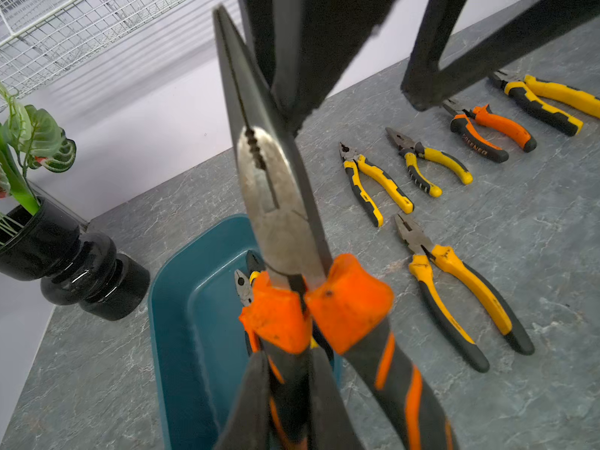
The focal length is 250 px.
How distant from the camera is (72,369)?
14.02 inches

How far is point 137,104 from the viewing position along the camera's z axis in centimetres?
49.1

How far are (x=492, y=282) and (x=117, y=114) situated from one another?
0.67 metres

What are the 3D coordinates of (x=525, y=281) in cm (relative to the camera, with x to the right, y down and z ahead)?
(21.1, 5.0, 25.8)

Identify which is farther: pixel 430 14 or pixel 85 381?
pixel 85 381

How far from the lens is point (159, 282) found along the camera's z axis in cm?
31.8

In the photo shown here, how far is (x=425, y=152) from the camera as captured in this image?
0.37 meters

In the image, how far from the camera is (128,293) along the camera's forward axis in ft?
1.22

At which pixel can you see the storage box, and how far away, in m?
(182,312), 0.335 m

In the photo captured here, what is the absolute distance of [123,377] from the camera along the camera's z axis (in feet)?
1.06

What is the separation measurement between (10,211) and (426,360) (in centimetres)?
51.4

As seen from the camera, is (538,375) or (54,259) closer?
(538,375)

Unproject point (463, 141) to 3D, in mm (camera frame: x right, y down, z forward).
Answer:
(231, -112, 379)

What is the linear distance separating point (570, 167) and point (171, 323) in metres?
0.49

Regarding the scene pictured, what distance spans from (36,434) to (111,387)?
116 mm

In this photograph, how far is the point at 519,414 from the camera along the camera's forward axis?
0.688 feet

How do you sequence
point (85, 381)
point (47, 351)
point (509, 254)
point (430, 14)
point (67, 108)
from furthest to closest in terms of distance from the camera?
point (67, 108) > point (47, 351) > point (85, 381) > point (509, 254) > point (430, 14)

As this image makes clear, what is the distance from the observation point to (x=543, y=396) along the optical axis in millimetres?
212
